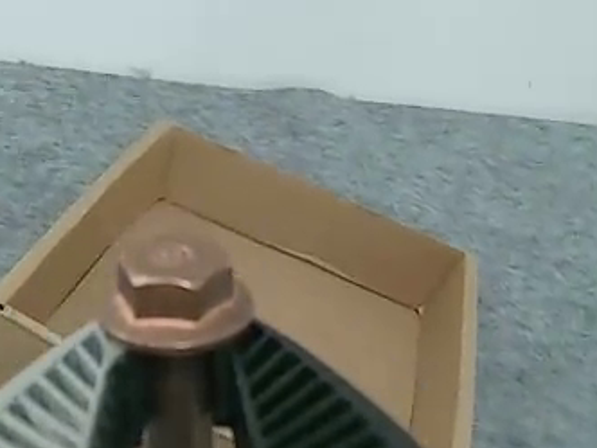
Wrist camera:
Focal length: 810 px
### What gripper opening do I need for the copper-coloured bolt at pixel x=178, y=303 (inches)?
0.7in

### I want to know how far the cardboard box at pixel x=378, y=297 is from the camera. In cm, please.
38.4cm

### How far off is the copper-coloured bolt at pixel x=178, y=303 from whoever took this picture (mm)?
107mm

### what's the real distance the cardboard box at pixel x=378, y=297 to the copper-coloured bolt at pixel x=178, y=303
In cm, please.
28.7cm

